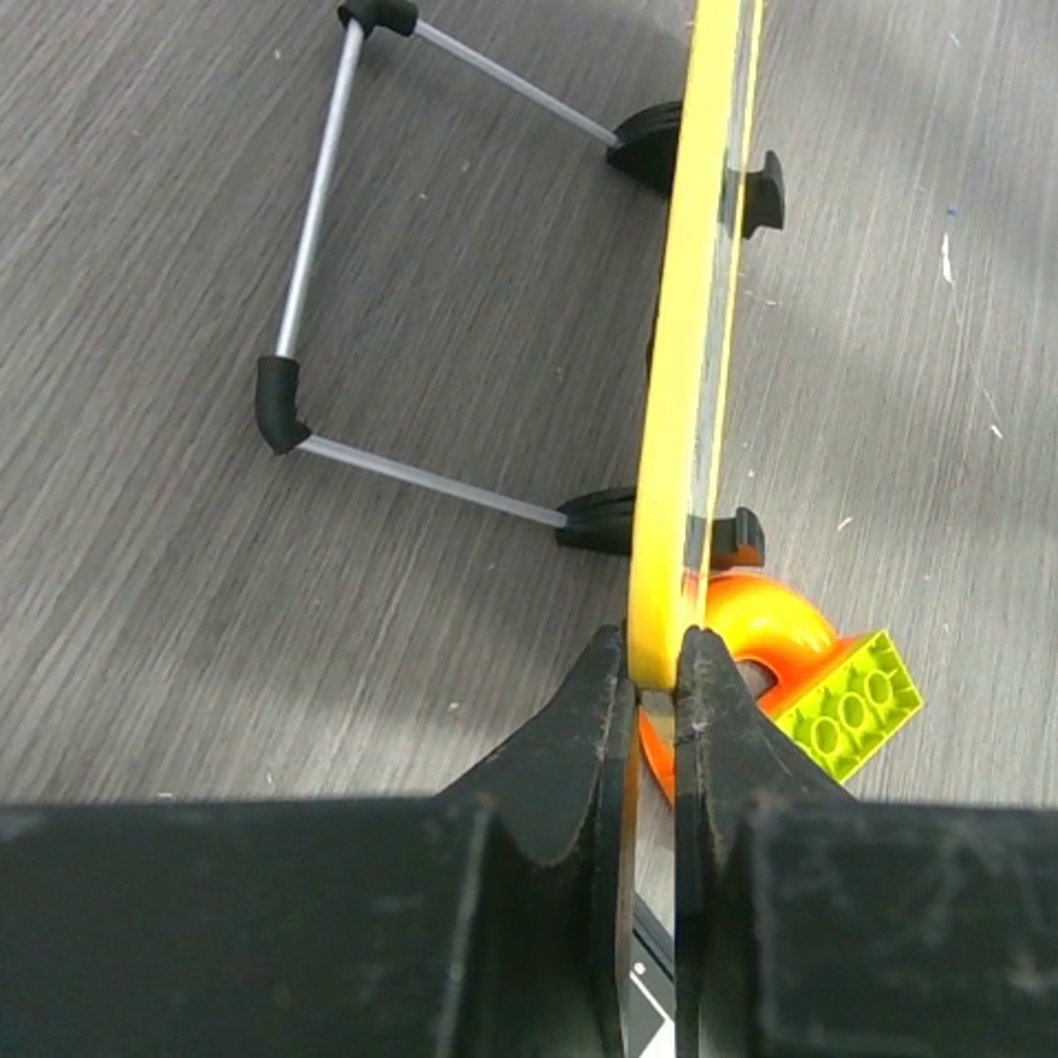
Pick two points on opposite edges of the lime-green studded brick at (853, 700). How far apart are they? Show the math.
Real size ≈ 3.3 cm
Edge pixels: (826, 673), (889, 736)
Apparent size = √((889 - 826)² + (736 - 673)²) = 89 px
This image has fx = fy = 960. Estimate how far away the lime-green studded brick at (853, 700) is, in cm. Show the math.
Distance = focal length × real size / apparent size = 960 × 3.3 / 89 = 35.6 cm
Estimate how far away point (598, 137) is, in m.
0.354
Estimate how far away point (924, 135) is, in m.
0.481
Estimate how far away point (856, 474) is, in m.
0.401
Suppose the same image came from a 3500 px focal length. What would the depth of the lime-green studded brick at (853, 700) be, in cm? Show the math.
Distance = focal length × real size / apparent size = 3500 × 3.3 / 89 = 129.8 cm
